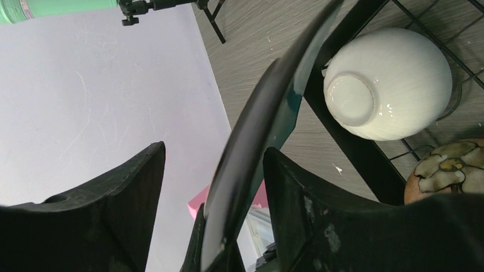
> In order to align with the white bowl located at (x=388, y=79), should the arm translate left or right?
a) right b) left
a
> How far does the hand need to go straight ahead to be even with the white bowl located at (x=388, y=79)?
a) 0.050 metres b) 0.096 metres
b
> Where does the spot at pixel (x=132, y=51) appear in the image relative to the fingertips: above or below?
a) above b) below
a
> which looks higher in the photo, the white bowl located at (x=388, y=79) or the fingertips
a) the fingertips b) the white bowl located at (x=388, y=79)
b
